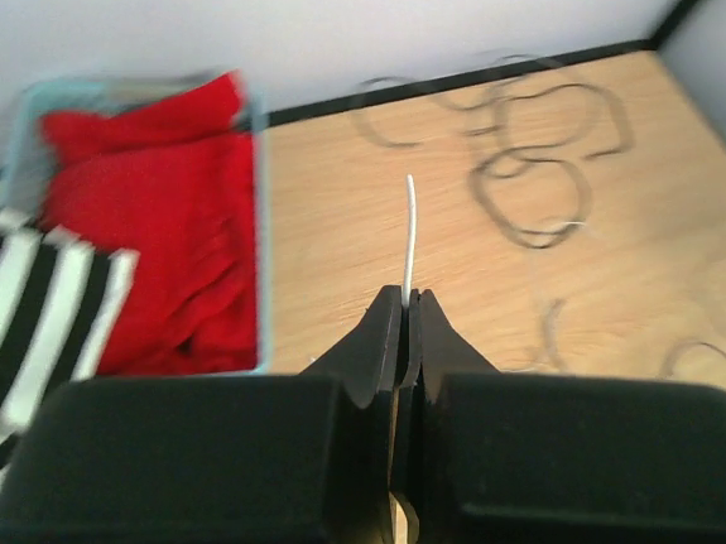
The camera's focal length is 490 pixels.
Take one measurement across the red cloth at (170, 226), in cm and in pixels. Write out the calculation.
Physical size: about 15.2 cm
Endpoints: (71, 229), (253, 224)
Apparent size = sqrt((253 - 71)^2 + (229 - 224)^2) = 182 px
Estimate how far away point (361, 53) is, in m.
0.591
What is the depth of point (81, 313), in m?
0.378
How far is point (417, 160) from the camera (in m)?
0.602
